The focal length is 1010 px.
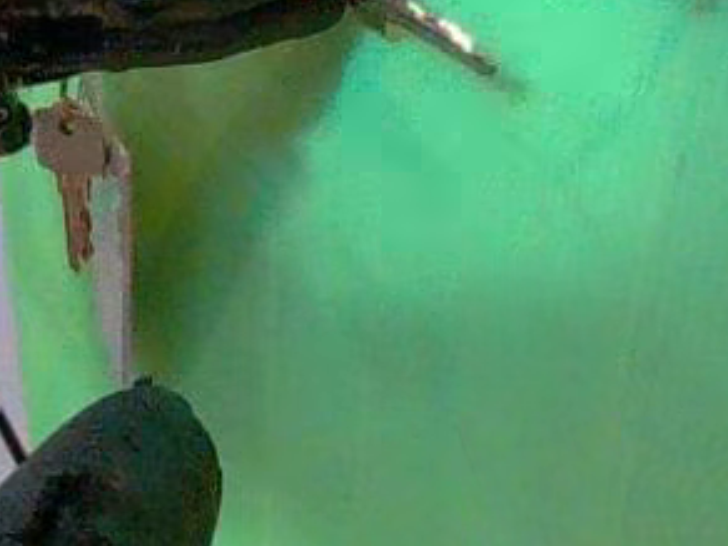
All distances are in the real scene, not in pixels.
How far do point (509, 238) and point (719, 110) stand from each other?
0.186 feet

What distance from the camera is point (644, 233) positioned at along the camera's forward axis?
0.621 feet

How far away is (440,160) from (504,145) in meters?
0.02

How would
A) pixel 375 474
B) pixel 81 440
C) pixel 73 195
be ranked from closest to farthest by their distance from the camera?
pixel 81 440 < pixel 375 474 < pixel 73 195

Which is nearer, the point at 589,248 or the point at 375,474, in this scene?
the point at 589,248

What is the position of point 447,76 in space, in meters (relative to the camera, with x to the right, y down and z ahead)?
(0.018, -0.041, 0.217)

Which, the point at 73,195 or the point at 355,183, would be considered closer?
the point at 355,183

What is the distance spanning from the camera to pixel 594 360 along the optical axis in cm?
20.5

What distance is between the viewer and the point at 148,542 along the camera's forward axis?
8.1 cm

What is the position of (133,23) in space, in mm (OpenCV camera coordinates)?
(-47, -51, 220)

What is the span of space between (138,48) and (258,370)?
0.11 meters

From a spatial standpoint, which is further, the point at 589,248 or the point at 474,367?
the point at 474,367

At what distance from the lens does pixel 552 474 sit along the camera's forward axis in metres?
0.22

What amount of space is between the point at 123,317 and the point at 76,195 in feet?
0.13

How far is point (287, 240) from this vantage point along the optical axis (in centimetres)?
27.2

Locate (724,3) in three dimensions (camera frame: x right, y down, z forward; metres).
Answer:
(0.060, -0.045, 0.166)

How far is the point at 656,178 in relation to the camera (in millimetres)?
184

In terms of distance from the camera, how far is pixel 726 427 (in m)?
0.18

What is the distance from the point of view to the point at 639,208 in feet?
0.62

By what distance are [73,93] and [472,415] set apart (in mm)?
164

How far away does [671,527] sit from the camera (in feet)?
0.66

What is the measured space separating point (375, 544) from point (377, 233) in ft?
0.30

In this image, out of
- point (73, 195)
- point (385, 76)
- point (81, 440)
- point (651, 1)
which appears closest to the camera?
point (81, 440)
